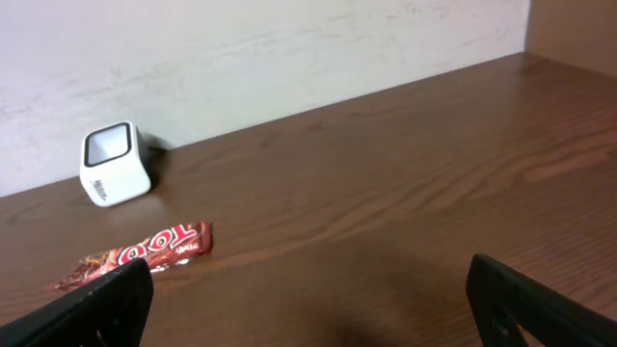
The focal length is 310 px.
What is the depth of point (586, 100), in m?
0.42
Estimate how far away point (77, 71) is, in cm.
50.7
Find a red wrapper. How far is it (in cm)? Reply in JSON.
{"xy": [183, 241], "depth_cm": 33.9}
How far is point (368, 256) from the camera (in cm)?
29.1
